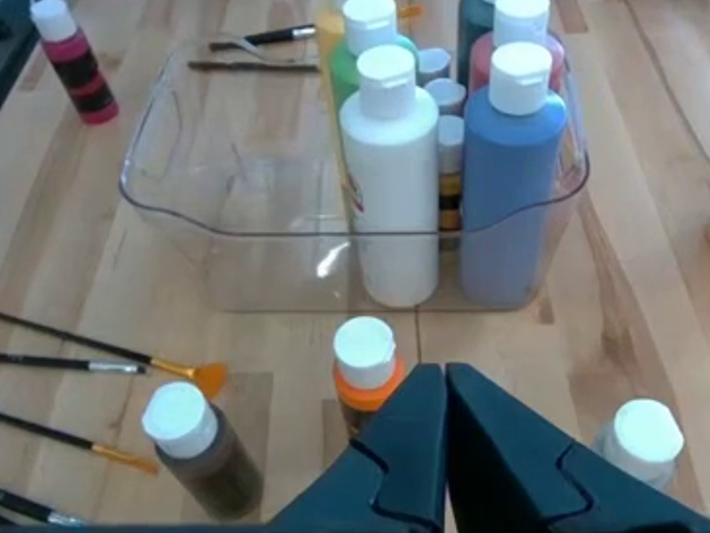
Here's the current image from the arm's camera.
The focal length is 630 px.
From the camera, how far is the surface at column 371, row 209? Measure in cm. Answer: About 33.5 cm.
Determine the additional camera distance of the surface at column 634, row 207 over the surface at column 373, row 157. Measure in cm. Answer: Just about 13.3 cm.
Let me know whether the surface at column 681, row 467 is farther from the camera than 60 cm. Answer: nope
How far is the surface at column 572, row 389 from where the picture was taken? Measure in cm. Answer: I'd estimate 35.9 cm.
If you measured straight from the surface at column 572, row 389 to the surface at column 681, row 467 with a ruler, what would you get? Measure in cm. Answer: I get 7.0 cm.
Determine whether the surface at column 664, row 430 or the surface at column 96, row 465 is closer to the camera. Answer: Looks like the surface at column 664, row 430.
